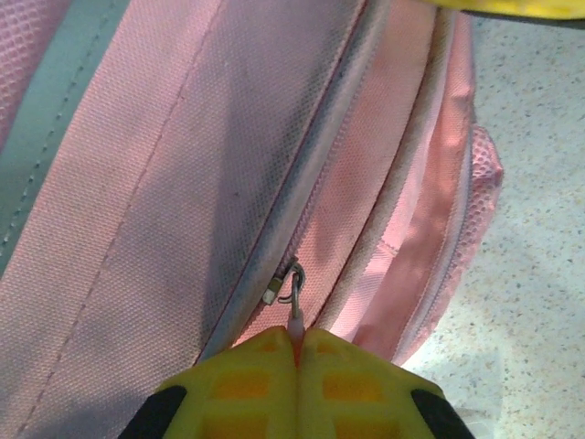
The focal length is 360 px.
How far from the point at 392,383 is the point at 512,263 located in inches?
9.22

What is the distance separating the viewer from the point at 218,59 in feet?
0.289

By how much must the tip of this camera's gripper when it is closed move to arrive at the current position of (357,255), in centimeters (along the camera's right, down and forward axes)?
(1.9, -2.3, 1.7)

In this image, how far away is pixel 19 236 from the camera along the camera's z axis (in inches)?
3.19

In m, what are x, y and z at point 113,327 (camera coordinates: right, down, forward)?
(-0.044, 0.027, 0.087)

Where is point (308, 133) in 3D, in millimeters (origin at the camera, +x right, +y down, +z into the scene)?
(4, -22, 91)

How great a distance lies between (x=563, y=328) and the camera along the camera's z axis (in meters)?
0.267

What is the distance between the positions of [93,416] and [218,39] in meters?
0.099

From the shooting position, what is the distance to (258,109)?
0.090 m

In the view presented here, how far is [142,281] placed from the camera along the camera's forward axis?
8.7 centimetres

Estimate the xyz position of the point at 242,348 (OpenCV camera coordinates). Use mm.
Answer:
(-11, 28, 77)

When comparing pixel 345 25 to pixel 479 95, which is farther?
pixel 479 95

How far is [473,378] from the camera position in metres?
0.248

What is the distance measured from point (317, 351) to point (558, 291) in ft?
0.891

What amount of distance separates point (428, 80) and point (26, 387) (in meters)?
0.139

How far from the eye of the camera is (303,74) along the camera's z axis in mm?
91

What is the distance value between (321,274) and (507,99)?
222 mm

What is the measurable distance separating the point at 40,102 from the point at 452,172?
0.437 ft

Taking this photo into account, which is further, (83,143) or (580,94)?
(580,94)

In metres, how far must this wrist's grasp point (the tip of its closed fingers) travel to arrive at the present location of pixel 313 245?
0.029

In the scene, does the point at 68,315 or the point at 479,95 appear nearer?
the point at 68,315

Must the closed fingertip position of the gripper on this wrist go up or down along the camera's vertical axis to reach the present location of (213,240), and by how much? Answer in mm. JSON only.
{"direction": "up", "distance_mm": 29}

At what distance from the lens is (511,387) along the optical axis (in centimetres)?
25.7

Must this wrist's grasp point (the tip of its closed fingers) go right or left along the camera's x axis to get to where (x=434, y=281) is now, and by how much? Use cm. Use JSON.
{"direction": "right", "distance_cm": 5.4}

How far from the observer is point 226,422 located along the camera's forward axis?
58 mm
